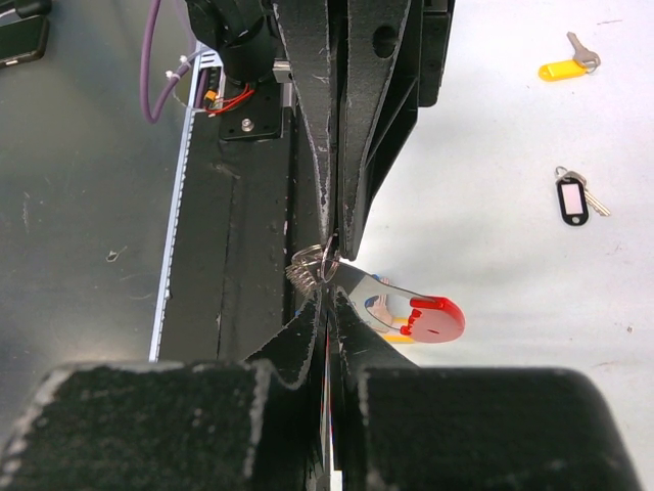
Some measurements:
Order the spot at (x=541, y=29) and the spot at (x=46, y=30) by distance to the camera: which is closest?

The spot at (x=541, y=29)

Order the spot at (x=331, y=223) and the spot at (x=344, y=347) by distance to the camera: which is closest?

The spot at (x=344, y=347)

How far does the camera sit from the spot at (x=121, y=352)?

Approximately 37.5 centimeters

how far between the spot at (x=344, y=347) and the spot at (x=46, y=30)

Approximately 70.4 centimeters

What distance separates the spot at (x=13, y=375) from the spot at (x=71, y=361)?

Approximately 6.1 centimeters

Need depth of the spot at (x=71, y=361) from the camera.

Approximately 38.0 centimeters

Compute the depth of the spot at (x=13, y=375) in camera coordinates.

Approximately 38.5 centimeters

